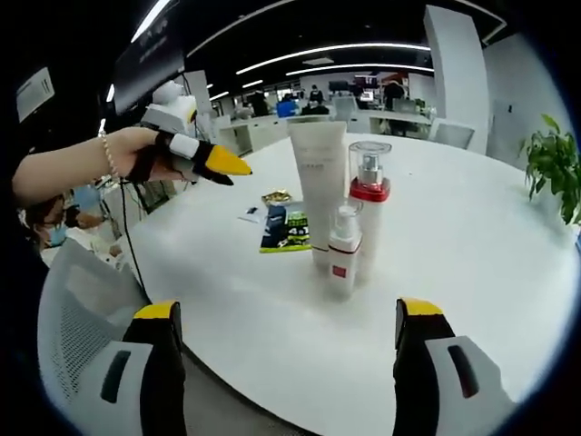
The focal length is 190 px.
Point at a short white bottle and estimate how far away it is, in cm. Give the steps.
Position in the image: (346, 235)
Endpoints: (328, 246), (358, 249)
Span in pixels = √((358 − 328)² + (249 − 246)²) = 30 px
Real span ≈ 2.8 cm
Depth = focal length × real span ÷ span in pixels = 190 × 2.8 ÷ 30 = 17.7 cm
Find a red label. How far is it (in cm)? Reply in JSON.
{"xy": [339, 272], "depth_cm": 18.9}
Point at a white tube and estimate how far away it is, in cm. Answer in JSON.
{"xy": [320, 149], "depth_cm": 18.0}
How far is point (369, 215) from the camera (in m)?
0.173
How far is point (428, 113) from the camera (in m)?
2.968
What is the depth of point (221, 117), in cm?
323.5
